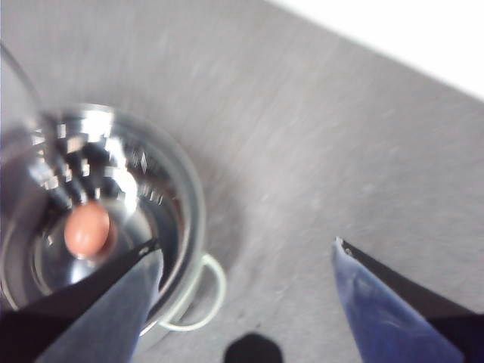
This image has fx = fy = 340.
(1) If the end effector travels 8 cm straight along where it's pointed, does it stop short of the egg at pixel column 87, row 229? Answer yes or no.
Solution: Yes.
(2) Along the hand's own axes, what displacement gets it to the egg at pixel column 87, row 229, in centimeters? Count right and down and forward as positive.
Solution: [-16.9, 10.7, 20.4]
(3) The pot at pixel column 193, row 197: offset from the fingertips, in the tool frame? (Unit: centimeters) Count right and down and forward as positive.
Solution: [-5.2, 6.0, 18.2]
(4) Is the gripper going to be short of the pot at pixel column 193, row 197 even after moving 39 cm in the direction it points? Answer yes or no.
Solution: No.
